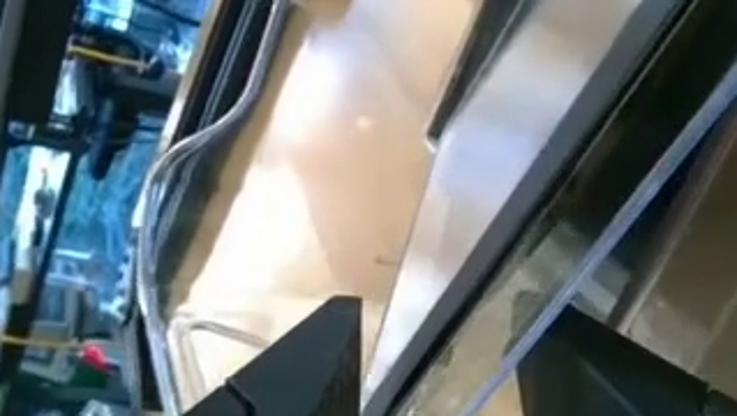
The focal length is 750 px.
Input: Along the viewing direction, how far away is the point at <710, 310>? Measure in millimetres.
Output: Maybe 183 millimetres.
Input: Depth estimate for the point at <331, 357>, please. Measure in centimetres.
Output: Depth: 8.5 centimetres.
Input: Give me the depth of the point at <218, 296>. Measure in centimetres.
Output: Roughly 50.2 centimetres.
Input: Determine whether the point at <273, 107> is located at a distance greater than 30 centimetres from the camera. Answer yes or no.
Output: yes
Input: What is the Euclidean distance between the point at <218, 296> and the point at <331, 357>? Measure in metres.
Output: 0.430 metres or so.
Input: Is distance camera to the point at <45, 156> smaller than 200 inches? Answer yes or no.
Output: yes
